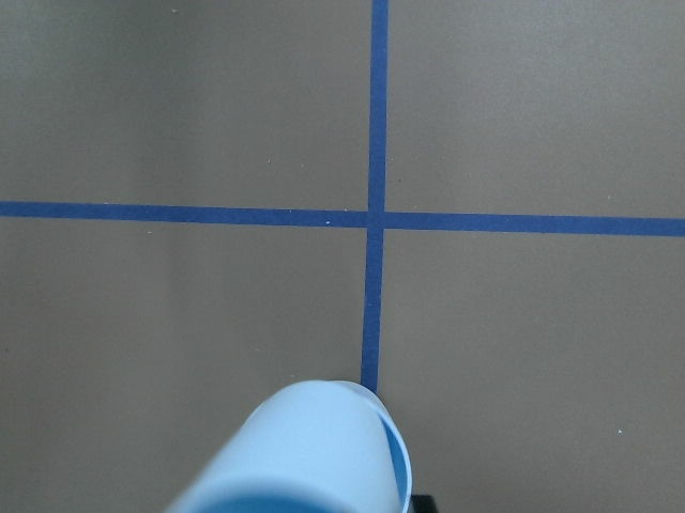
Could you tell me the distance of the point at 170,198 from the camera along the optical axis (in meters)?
0.309

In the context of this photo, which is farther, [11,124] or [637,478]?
[11,124]

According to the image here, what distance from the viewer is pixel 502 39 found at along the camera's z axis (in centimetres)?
28.9

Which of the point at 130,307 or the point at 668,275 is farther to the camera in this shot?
the point at 130,307

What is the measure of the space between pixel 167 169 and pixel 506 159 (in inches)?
8.12

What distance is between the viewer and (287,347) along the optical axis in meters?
0.296

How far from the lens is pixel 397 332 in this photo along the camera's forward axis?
0.289 metres

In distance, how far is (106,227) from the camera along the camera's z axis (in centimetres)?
31.3

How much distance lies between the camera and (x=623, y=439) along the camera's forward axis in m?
0.273

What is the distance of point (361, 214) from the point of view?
29.5cm

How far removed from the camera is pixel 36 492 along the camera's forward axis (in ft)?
1.021

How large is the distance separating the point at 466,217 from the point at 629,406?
138 millimetres

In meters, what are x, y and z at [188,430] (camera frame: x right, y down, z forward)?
(-0.094, 0.107, 0.301)

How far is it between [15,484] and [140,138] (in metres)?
0.235

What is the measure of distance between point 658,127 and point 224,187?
0.835 feet

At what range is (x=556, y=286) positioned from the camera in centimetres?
28.0

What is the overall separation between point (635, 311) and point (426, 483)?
0.153 m

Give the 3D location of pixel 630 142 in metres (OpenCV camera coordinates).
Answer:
(0.163, -0.064, 0.278)

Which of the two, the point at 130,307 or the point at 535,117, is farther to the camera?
the point at 130,307

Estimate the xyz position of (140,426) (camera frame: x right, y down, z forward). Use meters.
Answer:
(-0.125, 0.107, 0.305)

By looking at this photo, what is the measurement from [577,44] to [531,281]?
0.458 ft
